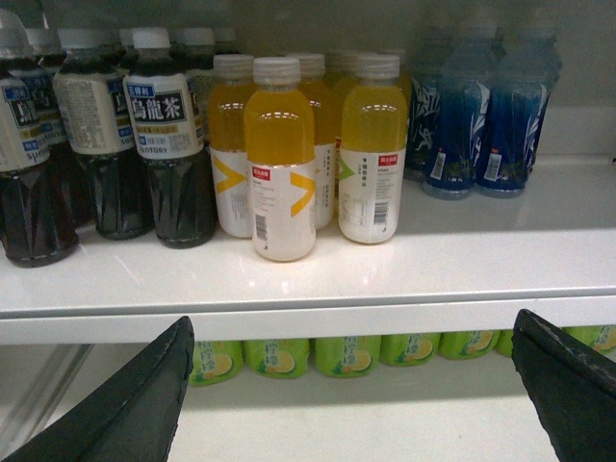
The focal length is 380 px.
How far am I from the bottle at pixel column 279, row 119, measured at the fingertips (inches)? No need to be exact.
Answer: 10 inches
